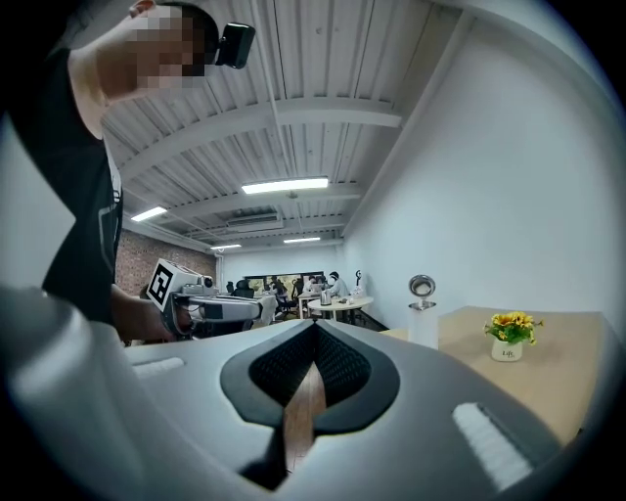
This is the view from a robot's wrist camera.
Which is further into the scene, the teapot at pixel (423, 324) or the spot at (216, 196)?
the spot at (216, 196)
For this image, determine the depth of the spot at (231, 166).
6.6 ft
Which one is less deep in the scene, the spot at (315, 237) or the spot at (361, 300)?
the spot at (361, 300)
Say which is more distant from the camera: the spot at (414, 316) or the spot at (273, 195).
the spot at (273, 195)
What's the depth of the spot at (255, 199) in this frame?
8.7 ft
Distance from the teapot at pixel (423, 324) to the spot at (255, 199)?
9.6 ft
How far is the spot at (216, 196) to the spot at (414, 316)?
11.8 ft
